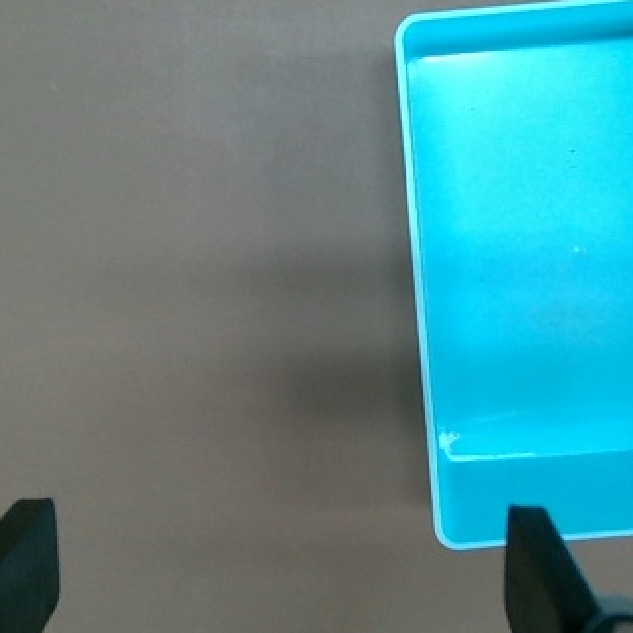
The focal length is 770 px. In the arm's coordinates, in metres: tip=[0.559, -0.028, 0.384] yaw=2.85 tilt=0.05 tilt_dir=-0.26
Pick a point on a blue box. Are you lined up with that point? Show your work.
Blue box: at (622, 155)
Going straight down, the gripper lands at: (347, 266)
Gap right in the image ≈ 0.189 m
Gap up in the image ≈ 0.077 m
Image right, in the arm's axes = (cos(yaw), sin(yaw)) = (cos(2.85), sin(2.85)) = (-0.958, 0.287)
Image up, in the arm's axes = (-sin(yaw), cos(yaw)) = (-0.287, -0.958)
Move = gap right * image right + gap up * image up = 0.189 * (-0.958, 0.287) + 0.077 * (-0.287, -0.958) = (-0.203, -0.020) m
New position = tip + move = (0.559, -0.028) + (-0.203, -0.020) = (0.356, -0.048) m
Length of the move = sqrt((-0.203)^2 + (-0.020)^2) = 0.204 m
Lined up (within 0.02 m)? 0.204 >= 0.02, so no
